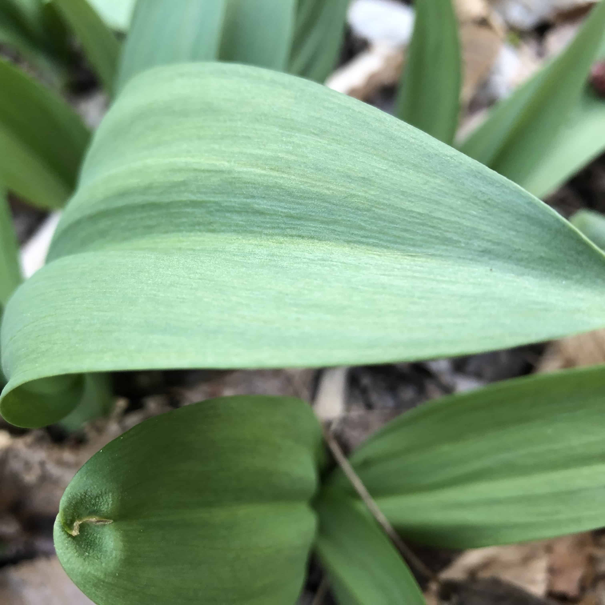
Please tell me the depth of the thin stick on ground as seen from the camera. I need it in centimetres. 19 cm
